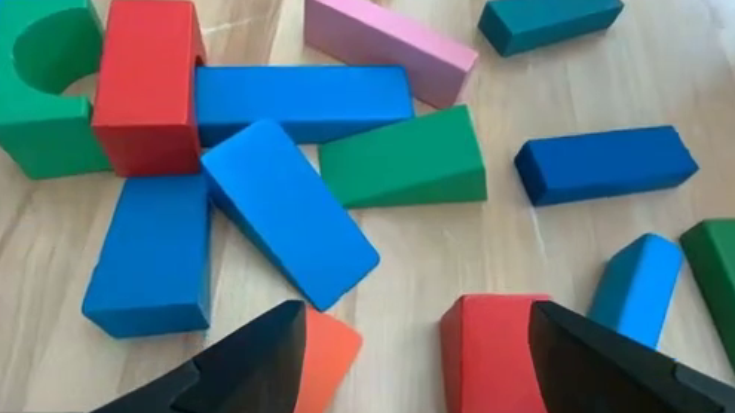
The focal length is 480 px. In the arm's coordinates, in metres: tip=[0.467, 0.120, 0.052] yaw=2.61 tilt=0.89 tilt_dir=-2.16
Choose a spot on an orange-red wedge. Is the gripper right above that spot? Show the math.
Orange-red wedge: pixel (321, 360)
Going straight down, the gripper lands at: (394, 374)
Error right in the image ≈ -0.023 m
Error up in the image ≈ 0.002 m
Image right, in the arm's axes = (cos(yaw), sin(yaw)) = (cos(2.61), sin(2.61)) = (-0.862, 0.507)
Image up, in the arm's axes = (-sin(yaw), cos(yaw)) = (-0.507, -0.862)
Move = error right × image right + error up × image up = -0.023 × (-0.862, 0.507) + 0.002 × (-0.507, -0.862) = (0.019, -0.013) m
Target = tip + move = (0.467, 0.120) + (0.019, -0.013) = (0.486, 0.107) m
Distance to move = √(0.019² + (-0.013)²) = 0.023 m
Lined up (within 0.02 m)? 0.023 ≥ 0.02, so no
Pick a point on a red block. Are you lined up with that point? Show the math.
Red block: pixel (498, 389)
Going straight down, the gripper lands at: (394, 374)
Error right in the image ≈ 0.029 m
Error up in the image ≈ -0.007 m
Image right, in the arm's axes = (cos(yaw), sin(yaw)) = (cos(2.61), sin(2.61)) = (-0.862, 0.507)
Image up, in the arm's axes = (-sin(yaw), cos(yaw)) = (-0.507, -0.862)
Move = error right × image right + error up × image up = 0.029 × (-0.862, 0.507) + (-0.007) × (-0.507, -0.862) = (-0.021, 0.021) m
Target = tip + move = (0.467, 0.120) + (-0.021, 0.021) = (0.446, 0.141) m
Distance to move = √((-0.021)² + 0.021²) = 0.030 m
Lined up (within 0.02 m)? 0.030 ≥ 0.02, so no
